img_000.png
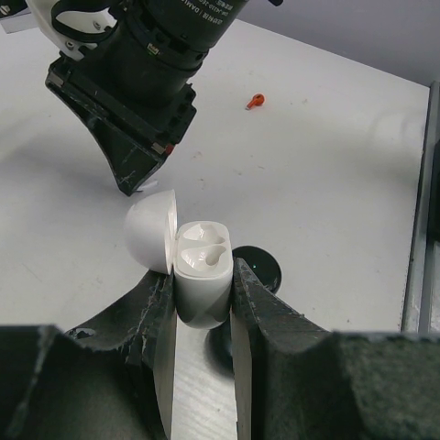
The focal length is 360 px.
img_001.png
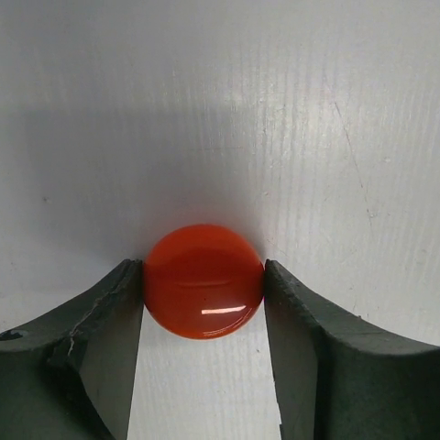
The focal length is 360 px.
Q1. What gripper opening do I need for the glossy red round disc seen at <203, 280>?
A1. 4.4 cm

